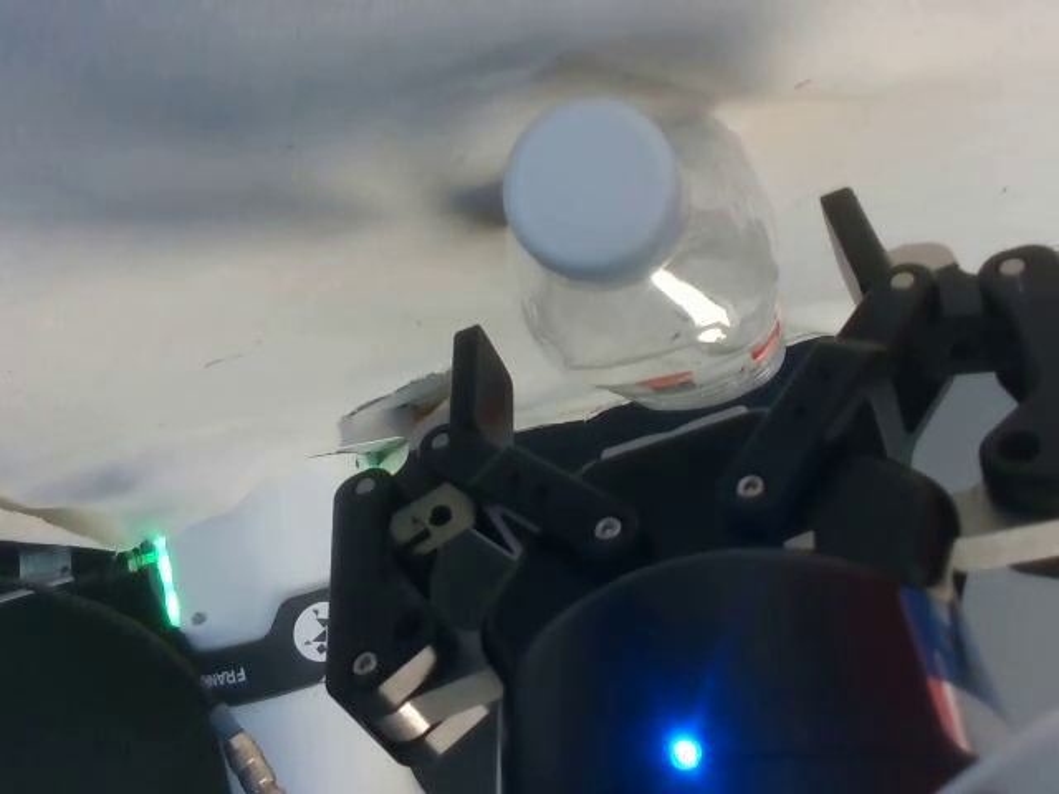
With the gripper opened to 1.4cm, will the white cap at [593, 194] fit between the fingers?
No.
